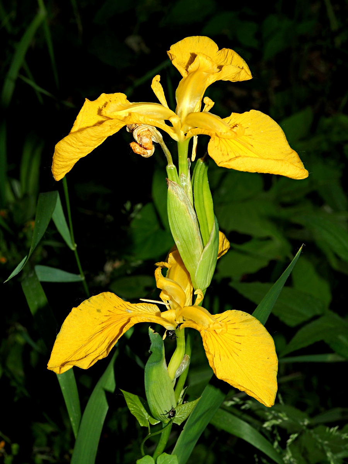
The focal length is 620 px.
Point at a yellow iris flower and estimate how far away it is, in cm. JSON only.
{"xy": [187, 120], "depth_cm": 25.5}
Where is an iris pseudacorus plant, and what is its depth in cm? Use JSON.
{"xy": [226, 148], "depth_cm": 24.1}
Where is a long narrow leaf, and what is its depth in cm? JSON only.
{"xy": [49, 338], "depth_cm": 29.0}
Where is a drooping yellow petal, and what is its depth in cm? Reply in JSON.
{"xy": [104, 127], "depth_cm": 23.7}
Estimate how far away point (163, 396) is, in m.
0.247
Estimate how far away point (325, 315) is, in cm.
35.1
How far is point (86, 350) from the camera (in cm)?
24.9
